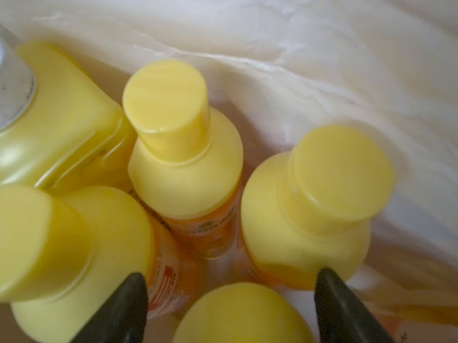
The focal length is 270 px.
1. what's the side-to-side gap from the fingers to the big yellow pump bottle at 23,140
left 0.078 m
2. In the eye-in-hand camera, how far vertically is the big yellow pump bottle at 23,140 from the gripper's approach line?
up 0.041 m
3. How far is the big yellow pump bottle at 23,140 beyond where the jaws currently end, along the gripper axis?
0.025 m
